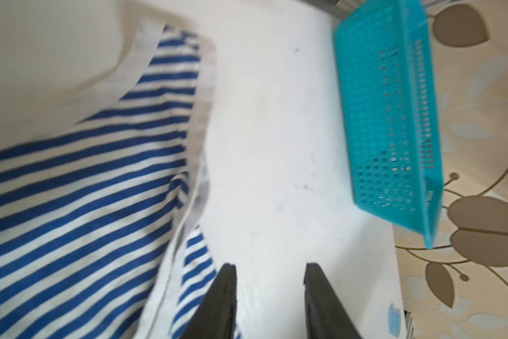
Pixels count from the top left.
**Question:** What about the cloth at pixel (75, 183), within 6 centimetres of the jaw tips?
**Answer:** No

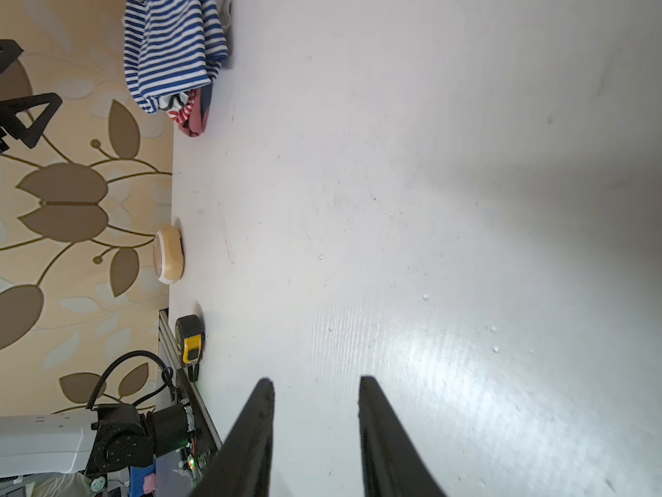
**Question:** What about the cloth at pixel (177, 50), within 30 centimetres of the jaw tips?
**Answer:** No

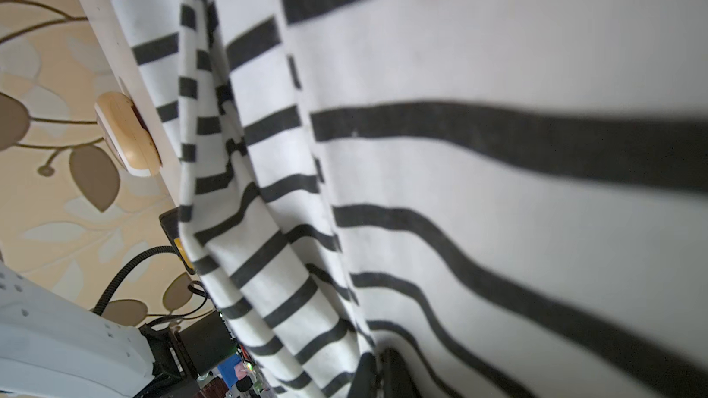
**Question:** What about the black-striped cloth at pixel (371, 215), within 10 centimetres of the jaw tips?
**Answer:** Yes

